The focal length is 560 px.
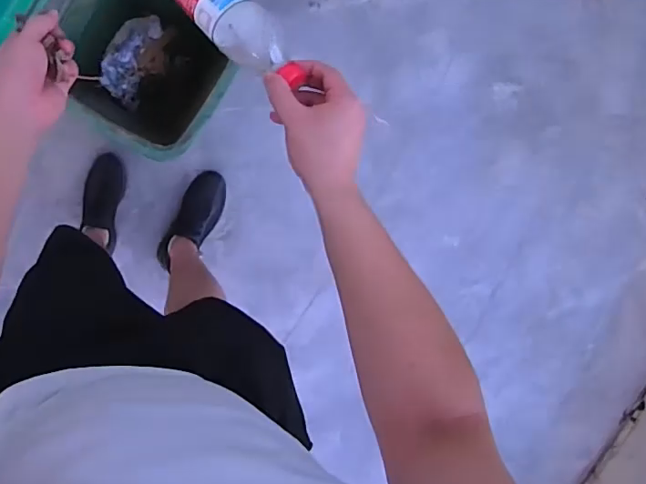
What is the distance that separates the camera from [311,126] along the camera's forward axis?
51.1 centimetres

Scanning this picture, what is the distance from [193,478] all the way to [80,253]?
0.637m

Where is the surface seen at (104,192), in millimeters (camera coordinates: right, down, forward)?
(-551, -119, 1336)

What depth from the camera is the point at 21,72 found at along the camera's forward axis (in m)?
0.435

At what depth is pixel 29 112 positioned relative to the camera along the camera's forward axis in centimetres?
44.9

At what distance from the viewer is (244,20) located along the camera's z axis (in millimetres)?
570

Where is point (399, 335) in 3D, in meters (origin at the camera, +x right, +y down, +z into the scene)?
(0.066, 0.079, 0.462)

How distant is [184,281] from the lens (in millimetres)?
1224

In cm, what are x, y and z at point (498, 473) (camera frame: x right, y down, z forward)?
(14.2, 18.1, 39.4)

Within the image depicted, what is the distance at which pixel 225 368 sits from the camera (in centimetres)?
69.6

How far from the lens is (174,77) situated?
1.200 metres

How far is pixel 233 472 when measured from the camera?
1.181 ft

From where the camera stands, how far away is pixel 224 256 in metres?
1.488
